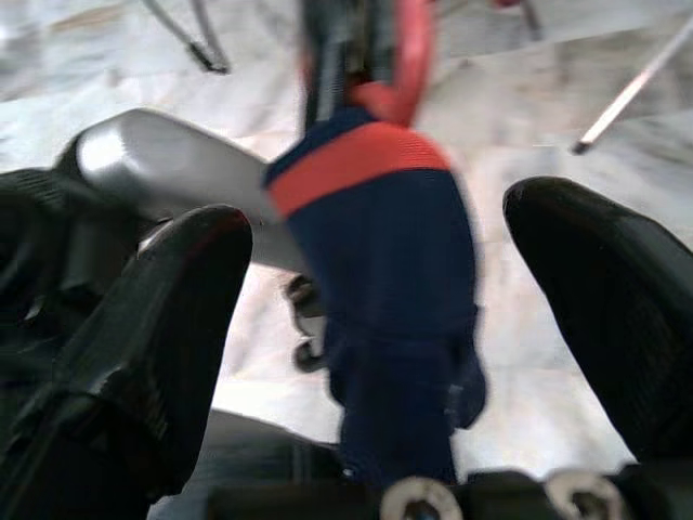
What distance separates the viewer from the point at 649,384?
6.3cm

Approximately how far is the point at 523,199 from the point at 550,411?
0.797 metres

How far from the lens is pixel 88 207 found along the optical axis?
10.84 inches

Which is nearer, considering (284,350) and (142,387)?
(142,387)

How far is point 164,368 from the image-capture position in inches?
2.37

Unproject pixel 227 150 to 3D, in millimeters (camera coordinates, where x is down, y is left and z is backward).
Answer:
(-80, 91, -328)

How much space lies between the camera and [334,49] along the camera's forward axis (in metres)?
0.154

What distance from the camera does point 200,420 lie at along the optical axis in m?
0.071

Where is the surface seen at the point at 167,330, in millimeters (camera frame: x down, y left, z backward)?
(11, 26, -61)

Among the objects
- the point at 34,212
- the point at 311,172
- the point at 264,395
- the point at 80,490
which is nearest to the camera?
the point at 80,490

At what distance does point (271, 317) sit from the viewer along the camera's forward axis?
3.160 ft

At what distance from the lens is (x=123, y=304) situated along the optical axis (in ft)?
0.204

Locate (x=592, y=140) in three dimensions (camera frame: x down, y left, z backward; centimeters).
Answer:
(-26.0, -54.9, -97.7)

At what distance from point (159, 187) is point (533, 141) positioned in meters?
0.931

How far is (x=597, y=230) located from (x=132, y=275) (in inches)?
2.97

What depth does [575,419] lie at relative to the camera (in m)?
0.753

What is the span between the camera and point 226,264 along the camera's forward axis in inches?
3.40

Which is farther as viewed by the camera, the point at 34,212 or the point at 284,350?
the point at 284,350

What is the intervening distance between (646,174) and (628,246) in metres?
1.041

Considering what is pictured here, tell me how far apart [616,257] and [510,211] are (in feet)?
0.113

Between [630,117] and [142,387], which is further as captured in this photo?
[630,117]

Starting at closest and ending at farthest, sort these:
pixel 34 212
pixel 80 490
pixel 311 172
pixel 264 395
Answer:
pixel 80 490 < pixel 311 172 < pixel 34 212 < pixel 264 395

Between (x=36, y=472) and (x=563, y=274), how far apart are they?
0.286ft
